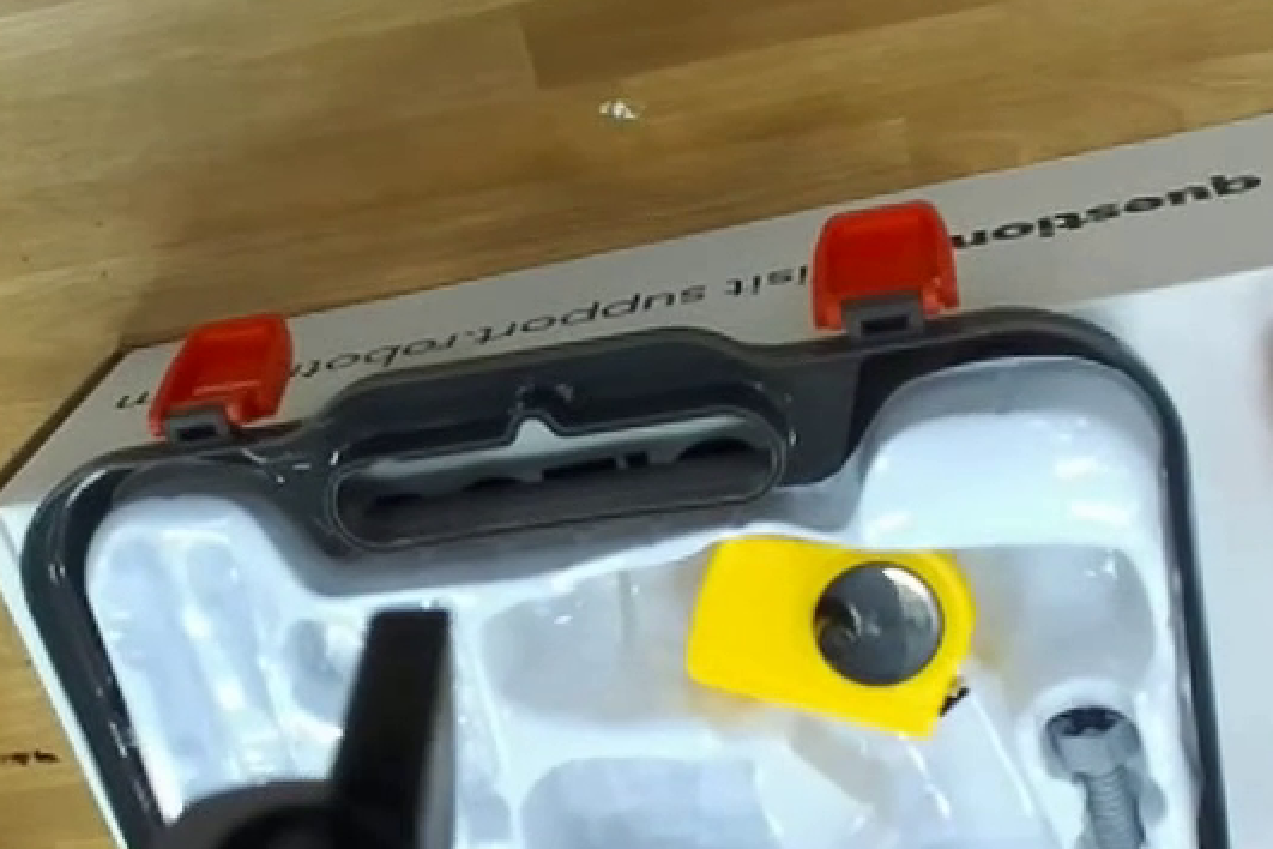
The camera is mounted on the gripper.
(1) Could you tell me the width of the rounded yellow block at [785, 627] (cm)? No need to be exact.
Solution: 4 centimetres
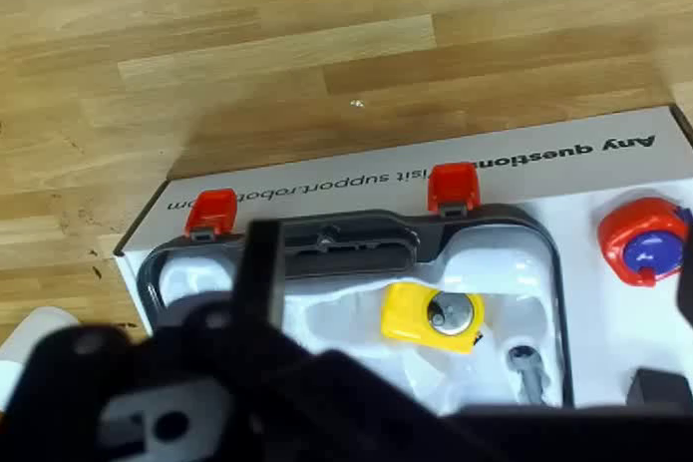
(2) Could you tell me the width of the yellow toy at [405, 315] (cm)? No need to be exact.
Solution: 4 centimetres
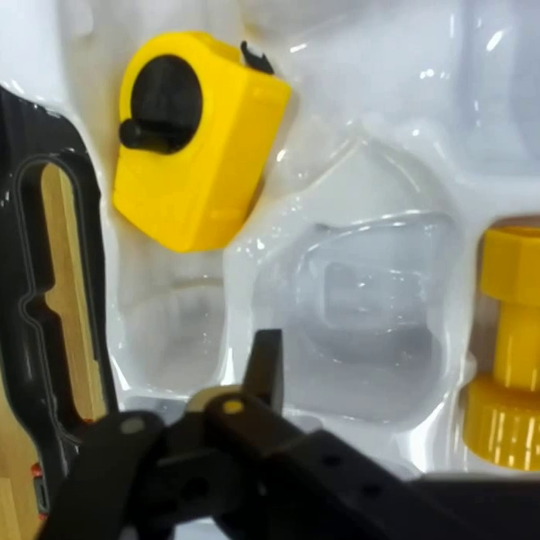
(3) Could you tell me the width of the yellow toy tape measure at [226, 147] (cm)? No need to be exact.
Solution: 4 centimetres
